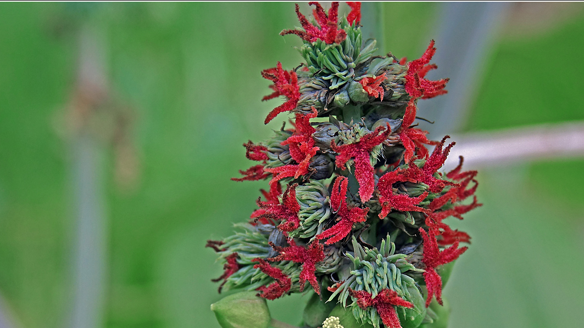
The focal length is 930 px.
How far is the red female flower at pixel (435, 261) from where the picture was taken in m? Use a full sentence. -> In camera coordinates, the red female flower at pixel (435, 261) has a depth of 0.142 m.
